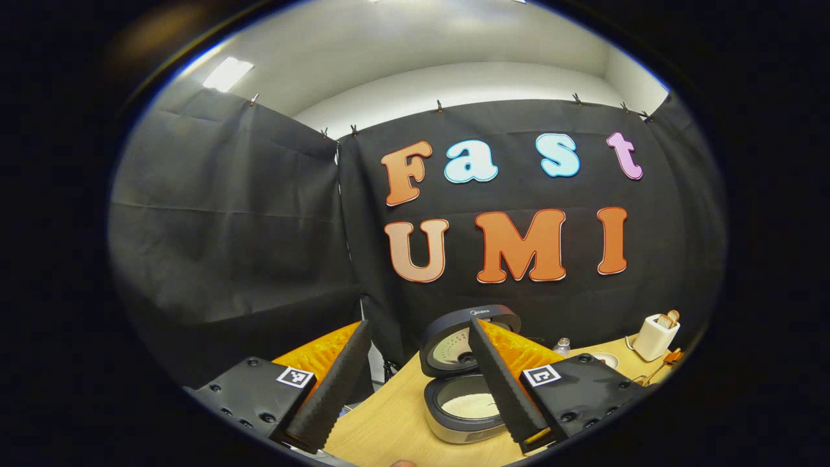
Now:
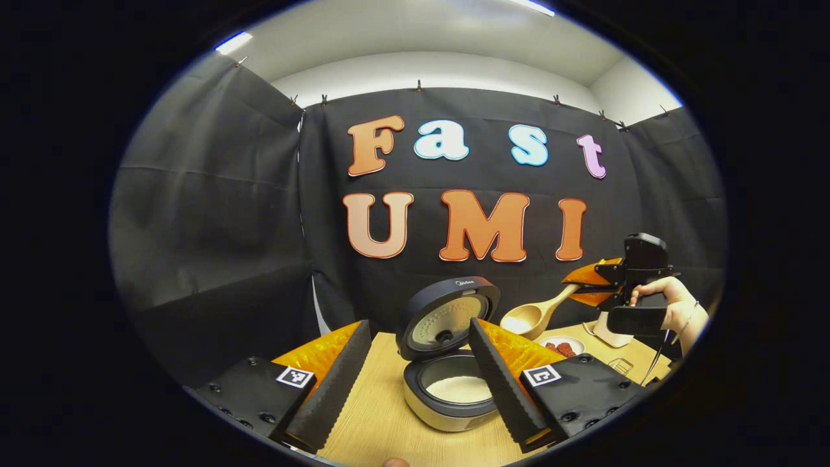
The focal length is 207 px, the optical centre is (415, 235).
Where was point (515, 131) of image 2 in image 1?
[542, 141]
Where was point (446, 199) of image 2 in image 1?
[480, 223]
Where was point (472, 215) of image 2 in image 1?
[507, 236]
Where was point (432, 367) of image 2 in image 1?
[452, 384]
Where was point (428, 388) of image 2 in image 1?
[444, 403]
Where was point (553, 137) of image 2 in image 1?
[581, 142]
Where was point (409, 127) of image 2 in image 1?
[437, 152]
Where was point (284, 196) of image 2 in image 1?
[330, 227]
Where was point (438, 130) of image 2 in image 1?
[465, 151]
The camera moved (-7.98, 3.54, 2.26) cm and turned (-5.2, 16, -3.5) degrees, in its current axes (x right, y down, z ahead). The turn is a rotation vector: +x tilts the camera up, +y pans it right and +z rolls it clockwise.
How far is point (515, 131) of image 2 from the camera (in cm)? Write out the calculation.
Same point in image 1: (542, 141)
Lens distortion: too large to triangulate
Depth ~ 71.3 cm
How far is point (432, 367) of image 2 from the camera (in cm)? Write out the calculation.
Same point in image 1: (452, 384)
Lens distortion: too large to triangulate
Depth ~ 37.2 cm
